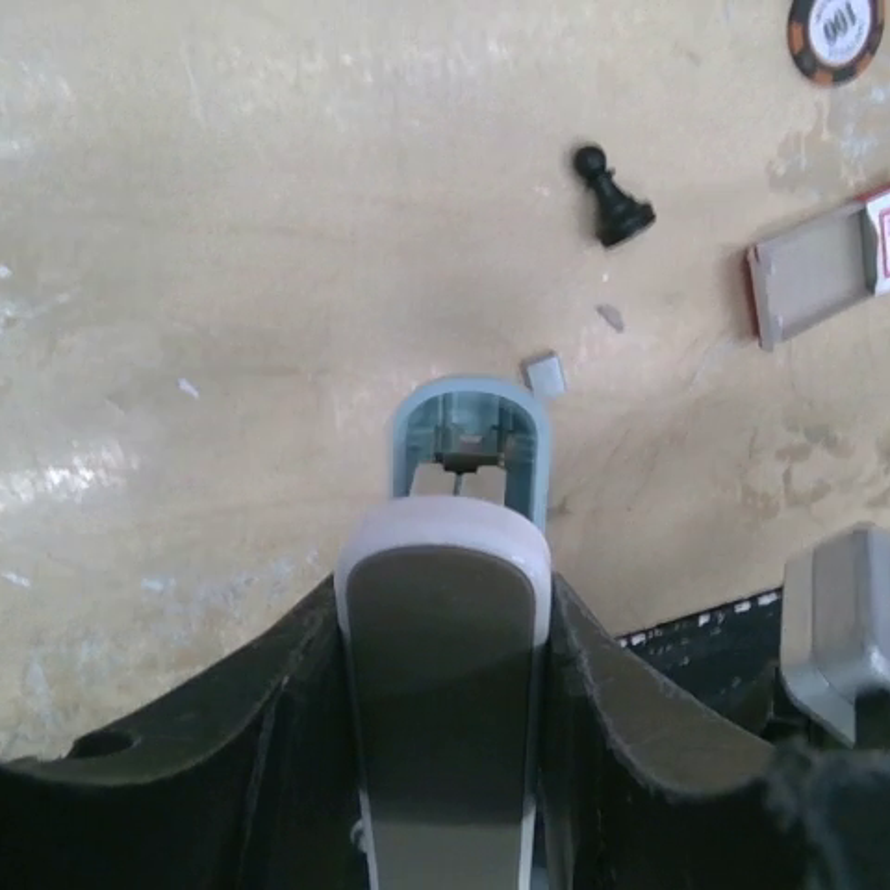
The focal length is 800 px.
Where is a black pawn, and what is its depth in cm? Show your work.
Pixel: (627, 214)
Edge pixels: (586, 144), (632, 236)
Apparent size = √((632 - 586)² + (236 - 144)²) = 103 px
Real size ≈ 3.3 cm
Depth = focal length × real size / apparent size = 800 × 3.3 / 103 = 25.6 cm
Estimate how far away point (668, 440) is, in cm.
31.7
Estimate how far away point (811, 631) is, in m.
0.177
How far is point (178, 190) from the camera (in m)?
0.228
